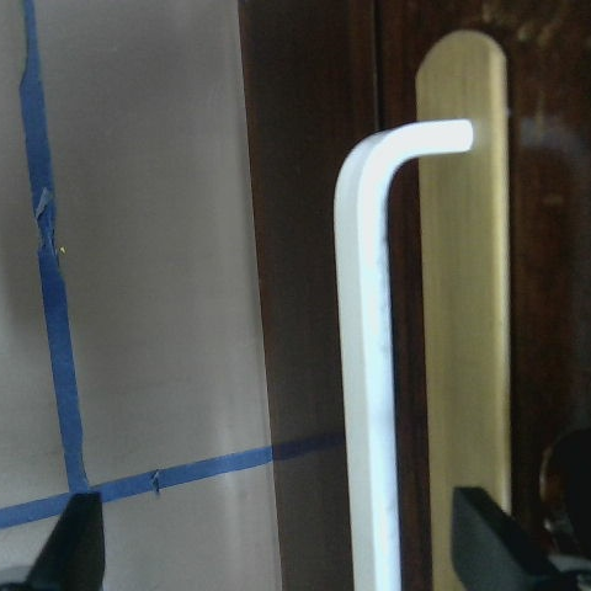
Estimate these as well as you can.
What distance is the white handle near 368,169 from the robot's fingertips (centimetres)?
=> That's about 9.4 centimetres.
